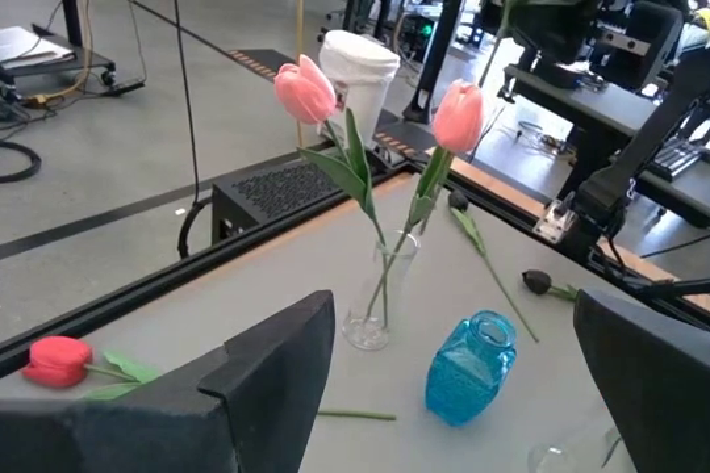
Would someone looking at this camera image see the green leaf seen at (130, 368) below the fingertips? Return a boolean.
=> True.
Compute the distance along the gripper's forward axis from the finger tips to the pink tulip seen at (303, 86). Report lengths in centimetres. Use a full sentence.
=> Counting only the direction the gripper points, the pink tulip seen at (303, 86) is ahead of the jaw tips by 19.8 centimetres.
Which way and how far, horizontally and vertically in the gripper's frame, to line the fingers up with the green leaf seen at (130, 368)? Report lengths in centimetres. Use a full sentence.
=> To line the gripper up with the green leaf seen at (130, 368) in its own frame, it should move 26.7 centimetres left and 18.3 centimetres down.
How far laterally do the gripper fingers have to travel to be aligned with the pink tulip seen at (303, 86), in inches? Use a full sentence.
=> I need to move sideways to line up with the pink tulip seen at (303, 86), and the move is 3.3 inches left.
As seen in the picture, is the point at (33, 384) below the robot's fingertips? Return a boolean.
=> True.
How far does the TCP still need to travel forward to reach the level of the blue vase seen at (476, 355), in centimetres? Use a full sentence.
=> In the gripper's forward direction, the gap from the tips to the blue vase seen at (476, 355) measures 23.6 centimetres.
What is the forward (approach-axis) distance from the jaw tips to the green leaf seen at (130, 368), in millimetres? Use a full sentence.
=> Moving straight along its axis, the tool tip reaches the level of the green leaf seen at (130, 368) after 222 millimetres.
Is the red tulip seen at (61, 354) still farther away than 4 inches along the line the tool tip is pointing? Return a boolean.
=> True
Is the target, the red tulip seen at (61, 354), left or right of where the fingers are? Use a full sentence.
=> In the photo, the red tulip seen at (61, 354) is found to the left of the gripper.
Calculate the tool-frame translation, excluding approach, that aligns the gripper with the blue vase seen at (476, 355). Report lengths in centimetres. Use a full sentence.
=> The alignment correction needed for the blue vase seen at (476, 355) in the gripper's frame is 4.7 centimetres right and 17.7 centimetres down.
